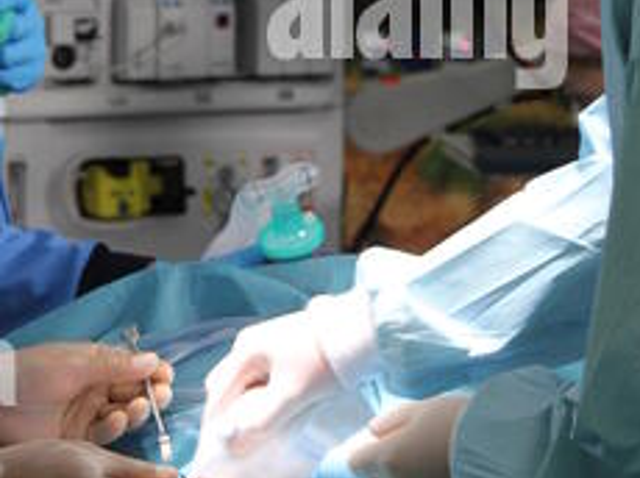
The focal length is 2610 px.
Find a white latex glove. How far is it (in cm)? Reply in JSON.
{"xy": [279, 451], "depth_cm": 198.2}
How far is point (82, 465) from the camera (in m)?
1.834
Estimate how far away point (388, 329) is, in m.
1.987
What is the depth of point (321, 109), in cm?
336.3
